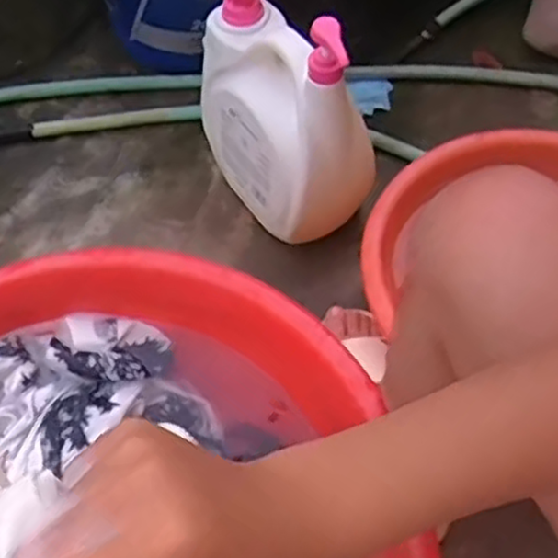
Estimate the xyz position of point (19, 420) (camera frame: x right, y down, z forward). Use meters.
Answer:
(-0.253, 0.139, 0.697)

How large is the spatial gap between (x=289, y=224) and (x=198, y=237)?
15.8cm

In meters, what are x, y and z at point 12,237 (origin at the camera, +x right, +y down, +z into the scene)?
(-0.350, -0.054, 0.935)

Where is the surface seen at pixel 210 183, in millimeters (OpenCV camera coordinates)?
(-94, -130, 985)

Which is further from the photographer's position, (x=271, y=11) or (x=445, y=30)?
(x=445, y=30)

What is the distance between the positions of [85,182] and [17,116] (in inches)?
6.62

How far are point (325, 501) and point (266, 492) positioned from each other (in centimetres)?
2.2

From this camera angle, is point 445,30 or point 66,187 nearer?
point 66,187

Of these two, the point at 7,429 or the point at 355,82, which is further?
the point at 355,82

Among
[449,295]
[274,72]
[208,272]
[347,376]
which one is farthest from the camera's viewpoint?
[274,72]

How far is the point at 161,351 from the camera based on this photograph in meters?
0.75

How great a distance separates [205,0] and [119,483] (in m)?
0.89

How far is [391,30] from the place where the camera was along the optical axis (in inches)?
45.56

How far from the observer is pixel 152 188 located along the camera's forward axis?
1.00 metres

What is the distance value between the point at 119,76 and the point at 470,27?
0.53m

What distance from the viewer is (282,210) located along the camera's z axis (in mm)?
871

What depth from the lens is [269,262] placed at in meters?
0.96

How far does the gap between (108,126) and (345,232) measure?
1.228 ft

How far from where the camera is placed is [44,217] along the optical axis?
974 millimetres

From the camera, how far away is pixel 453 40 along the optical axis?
3.579ft

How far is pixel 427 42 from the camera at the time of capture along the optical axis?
111.9cm

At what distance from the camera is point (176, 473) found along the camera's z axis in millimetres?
217

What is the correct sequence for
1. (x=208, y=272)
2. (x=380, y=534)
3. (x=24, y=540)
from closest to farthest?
(x=24, y=540) → (x=380, y=534) → (x=208, y=272)
